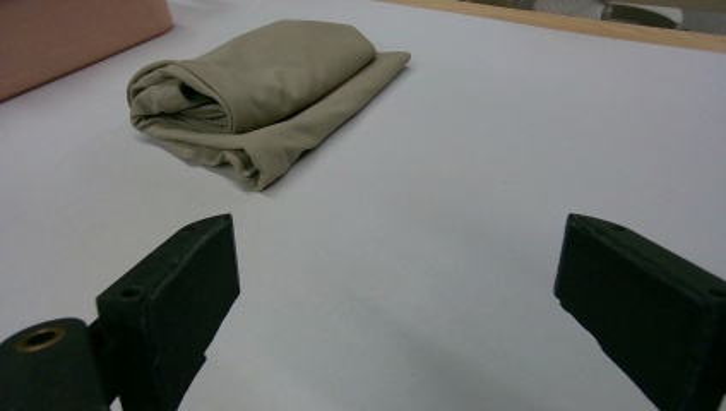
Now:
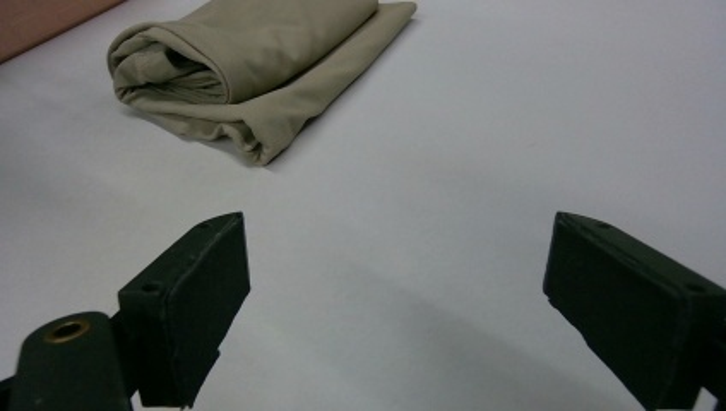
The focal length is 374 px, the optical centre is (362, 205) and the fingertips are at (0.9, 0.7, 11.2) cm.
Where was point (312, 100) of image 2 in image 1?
[309, 134]
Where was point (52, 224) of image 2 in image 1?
[59, 236]
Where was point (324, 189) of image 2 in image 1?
[314, 214]
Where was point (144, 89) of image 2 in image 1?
[157, 118]
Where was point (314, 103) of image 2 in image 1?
[310, 137]
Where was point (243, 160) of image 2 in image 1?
[242, 185]
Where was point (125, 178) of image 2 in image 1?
[132, 197]
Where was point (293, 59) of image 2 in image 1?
[294, 97]
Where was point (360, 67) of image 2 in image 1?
[355, 107]
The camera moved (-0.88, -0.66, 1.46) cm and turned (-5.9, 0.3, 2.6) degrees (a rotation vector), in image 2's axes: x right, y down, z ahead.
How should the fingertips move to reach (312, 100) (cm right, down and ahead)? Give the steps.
Same point in image 1: (309, 134)
Lens distortion: small, but the shift is too small to rely on once the turn is undone
Depth ≈ 21.8 cm
Right of the camera = (x − centre x) × depth / focal length = (312 − 362) × 21.8 / 374 = -2.9 cm
Down from the camera = (y − centre y) × depth / focal length = (100 − 205) × 21.8 / 374 = -6.1 cm
From the fingertips = (right, down, depth) − fingertips = (-2.9, -6.1, 21.8) − (0.9, 0.7, 11.2) = (-3.8, -6.8, 10.6) cm
Between the fingers? no
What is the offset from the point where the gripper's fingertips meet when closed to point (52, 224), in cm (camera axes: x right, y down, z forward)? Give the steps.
Same point in image 1: (59, 236)
Lens distortion: small
With the camera's turn undone = (59, 236) rotated by (5.9, -0.3, -2.6) degrees = (58, 211)
Shift in y = 211 − 224 = -13 px
Pixels from centre = 211 − 205 = 6 px
Depth = (focal length × move down − pixels from centre × move ahead) / shift = (374 × (-0.66) − 6 × 1.46) / (-13) = (-246.84 − 8.76) / (-13) = -255.6 / (-13) = 19.7 cm
Right of the camera ≈ -16.5 cm
Down from the camera ≈ 1.0 cm
From the fingertips = (right, down, depth) − fingertips = (-16.5, 1.0, 19.7) − (0.9, 0.7, 11.2) = (-17.4, 0.3, 8.5) cm
Between the fingers? no
